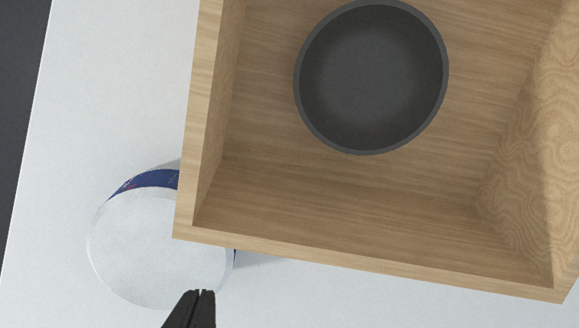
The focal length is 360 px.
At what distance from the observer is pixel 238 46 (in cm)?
18.7

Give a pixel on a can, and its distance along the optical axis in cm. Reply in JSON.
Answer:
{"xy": [148, 246], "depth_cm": 20.3}

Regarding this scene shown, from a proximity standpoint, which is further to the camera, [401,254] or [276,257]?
[276,257]

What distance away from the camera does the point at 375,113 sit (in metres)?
0.205

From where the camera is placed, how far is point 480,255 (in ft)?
0.577

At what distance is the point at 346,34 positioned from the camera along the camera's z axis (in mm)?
188

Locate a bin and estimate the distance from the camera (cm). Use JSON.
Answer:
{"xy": [435, 195], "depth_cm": 23.1}

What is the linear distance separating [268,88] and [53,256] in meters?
0.188

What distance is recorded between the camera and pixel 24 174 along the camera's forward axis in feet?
0.731

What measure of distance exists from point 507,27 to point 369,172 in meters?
0.109

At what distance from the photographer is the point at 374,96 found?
0.203 m

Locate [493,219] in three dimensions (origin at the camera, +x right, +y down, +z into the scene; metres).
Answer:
(0.118, 0.032, 0.209)

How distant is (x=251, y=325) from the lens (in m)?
0.271

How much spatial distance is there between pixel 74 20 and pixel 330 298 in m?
0.239

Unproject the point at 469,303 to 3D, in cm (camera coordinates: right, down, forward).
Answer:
(13.3, 10.3, 26.8)

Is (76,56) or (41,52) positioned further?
(41,52)

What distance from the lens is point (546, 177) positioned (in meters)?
0.178

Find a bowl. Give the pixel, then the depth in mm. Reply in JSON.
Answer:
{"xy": [370, 76], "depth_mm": 198}

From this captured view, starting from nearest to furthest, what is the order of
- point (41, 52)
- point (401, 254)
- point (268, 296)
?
point (401, 254) → point (268, 296) → point (41, 52)

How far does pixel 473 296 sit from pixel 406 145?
0.441 feet
